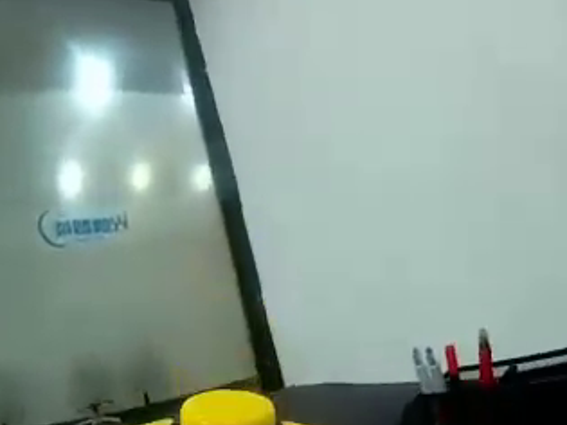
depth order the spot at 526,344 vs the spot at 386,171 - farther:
the spot at 386,171
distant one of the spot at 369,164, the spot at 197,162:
the spot at 197,162
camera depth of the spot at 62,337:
753 mm
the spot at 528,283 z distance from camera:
501 mm
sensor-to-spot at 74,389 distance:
725 mm
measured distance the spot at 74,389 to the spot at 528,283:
952 mm
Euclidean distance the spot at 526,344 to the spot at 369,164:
447 mm
